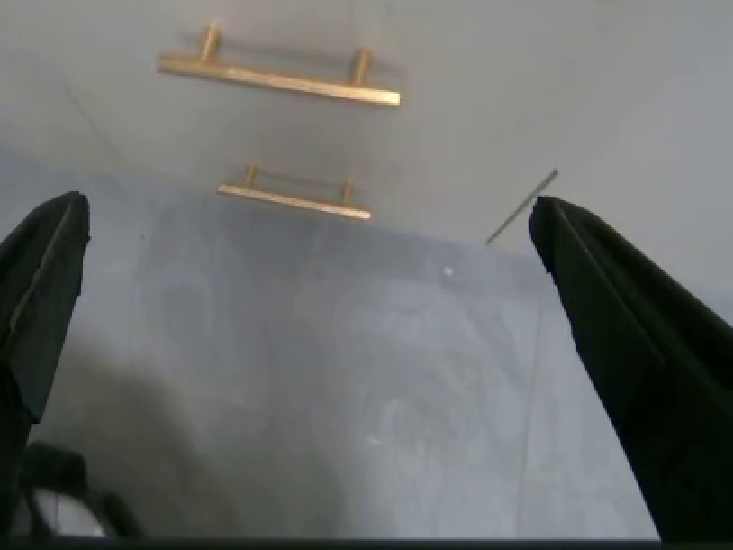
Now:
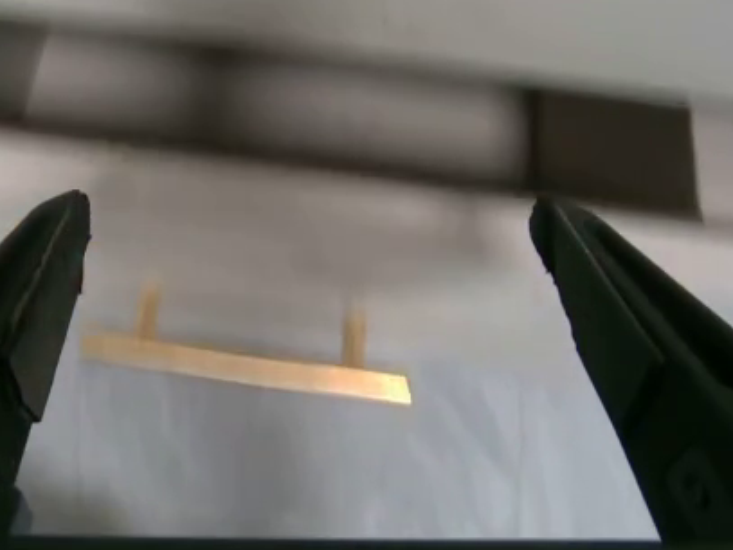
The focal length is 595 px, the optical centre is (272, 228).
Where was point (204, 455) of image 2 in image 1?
[241, 349]
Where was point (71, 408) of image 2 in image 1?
[128, 301]
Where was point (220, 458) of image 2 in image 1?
[255, 353]
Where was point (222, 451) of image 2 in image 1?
[257, 347]
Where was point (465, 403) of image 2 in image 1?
[486, 323]
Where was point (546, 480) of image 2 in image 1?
[558, 399]
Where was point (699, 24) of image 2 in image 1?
out of view
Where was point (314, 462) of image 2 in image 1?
[339, 364]
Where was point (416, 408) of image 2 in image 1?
[439, 324]
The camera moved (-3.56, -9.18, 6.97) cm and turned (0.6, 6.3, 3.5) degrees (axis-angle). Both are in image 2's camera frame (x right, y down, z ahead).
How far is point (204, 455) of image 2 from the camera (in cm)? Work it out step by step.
Same point in image 1: (241, 349)
Lens distortion: small
Without the rotation = (241, 349) rotated by (-0.6, -6.3, -3.5) degrees = (182, 361)
Parallax in y = 361 - 455 = -94 px
Pixels from centre = 361 - 228 = 133 px
Depth = (focal length × move down - pixels from centre × move ahead) / parallax = (595 × (-9.18) - 133 × 6.97) / (-94) = (-5462.1 - 927.01) / (-94) = -6389.11 / (-94) = 68.0 cm
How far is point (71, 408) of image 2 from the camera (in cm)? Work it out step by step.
Same point in image 1: (128, 301)
Lens distortion: small
Without the rotation = (128, 301) rotated by (-0.6, -6.3, -3.5) degrees = (61, 321)
Parallax in y = 321 - 408 = -87 px
Pixels from centre = 321 - 228 = 93 px
Depth = (focal length × move down - pixels from centre × move ahead) / parallax = (595 × (-9.18) - 93 × 6.97) / (-87) = (-5462.1 - 648.21) / (-87) = -6110.31 / (-87) = 70.2 cm
